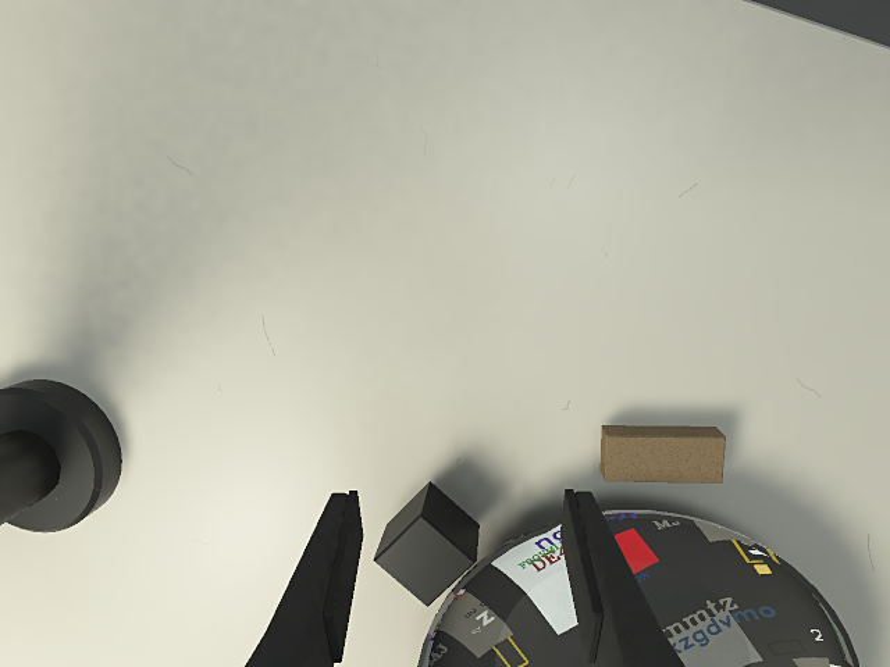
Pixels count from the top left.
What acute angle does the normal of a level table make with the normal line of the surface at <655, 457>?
approximately 0°
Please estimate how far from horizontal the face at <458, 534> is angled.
approximately 89°
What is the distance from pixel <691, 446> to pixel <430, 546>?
approximately 5.6 inches
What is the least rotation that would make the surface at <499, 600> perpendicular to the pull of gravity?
approximately 21°
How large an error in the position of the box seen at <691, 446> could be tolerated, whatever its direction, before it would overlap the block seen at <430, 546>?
approximately 3.0 inches
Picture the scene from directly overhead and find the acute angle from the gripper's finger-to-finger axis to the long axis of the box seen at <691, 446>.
approximately 0°
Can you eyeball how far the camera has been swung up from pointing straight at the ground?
approximately 13°
